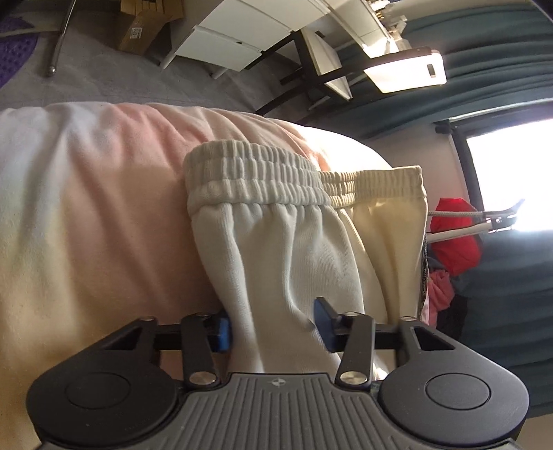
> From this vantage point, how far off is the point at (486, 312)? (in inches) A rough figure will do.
52 inches from the camera.
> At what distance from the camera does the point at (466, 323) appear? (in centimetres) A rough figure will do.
I'd estimate 142 centimetres.
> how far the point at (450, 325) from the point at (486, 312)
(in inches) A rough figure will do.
About 15 inches apart.
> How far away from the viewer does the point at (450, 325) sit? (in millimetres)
Approximately 1274 millimetres.
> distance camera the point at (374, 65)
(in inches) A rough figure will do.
It's about 35 inches away.
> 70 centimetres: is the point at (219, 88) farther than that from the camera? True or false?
true
